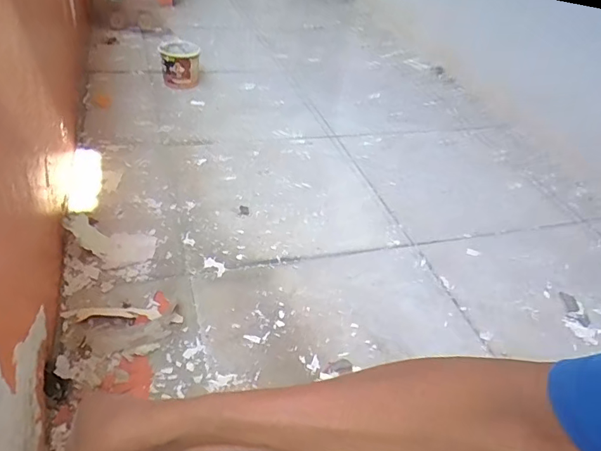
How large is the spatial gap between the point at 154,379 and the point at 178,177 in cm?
46.5

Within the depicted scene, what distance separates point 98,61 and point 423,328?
1195 millimetres

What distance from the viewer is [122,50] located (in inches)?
55.81

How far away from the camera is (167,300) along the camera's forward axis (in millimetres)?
704

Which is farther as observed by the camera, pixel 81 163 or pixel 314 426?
pixel 81 163

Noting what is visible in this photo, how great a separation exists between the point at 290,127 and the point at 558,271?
690 mm

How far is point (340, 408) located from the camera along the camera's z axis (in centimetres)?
29.6

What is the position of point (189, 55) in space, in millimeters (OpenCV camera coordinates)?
(-295, -454, 1281)

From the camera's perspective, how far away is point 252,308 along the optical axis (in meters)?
0.714

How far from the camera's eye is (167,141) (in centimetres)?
108.6

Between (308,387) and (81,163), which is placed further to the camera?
(81,163)

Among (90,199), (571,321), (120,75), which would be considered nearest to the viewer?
(571,321)

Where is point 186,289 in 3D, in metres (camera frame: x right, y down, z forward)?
(-0.174, 0.097, 0.731)

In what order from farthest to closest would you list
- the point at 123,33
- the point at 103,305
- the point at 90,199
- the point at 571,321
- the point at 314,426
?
1. the point at 123,33
2. the point at 90,199
3. the point at 571,321
4. the point at 103,305
5. the point at 314,426

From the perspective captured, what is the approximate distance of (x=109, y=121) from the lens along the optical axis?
113.7cm

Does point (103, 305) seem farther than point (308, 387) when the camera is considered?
Yes

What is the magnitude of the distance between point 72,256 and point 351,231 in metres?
0.469

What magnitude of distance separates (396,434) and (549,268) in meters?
0.696

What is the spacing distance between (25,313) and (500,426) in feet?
1.801

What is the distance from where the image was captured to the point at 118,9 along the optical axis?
1.575m

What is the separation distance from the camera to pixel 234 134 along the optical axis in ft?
3.807

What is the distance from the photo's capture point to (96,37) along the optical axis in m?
1.458

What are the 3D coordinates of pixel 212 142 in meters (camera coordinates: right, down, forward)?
(-0.199, -0.189, 1.089)
